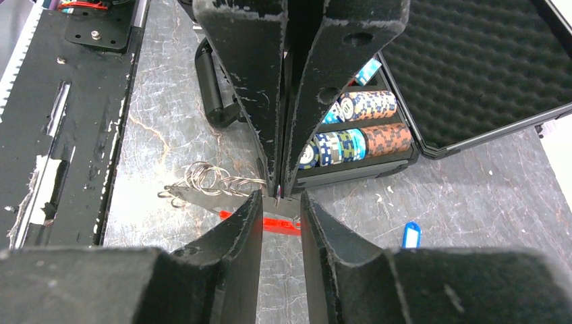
**Question:** Estimate the camera's range to the black case at pixel 509,94. [cm]
**Answer:** 37.6 centimeters

**Question:** Do I correct left or right to get aligned with the black case at pixel 509,94?
**Answer:** right

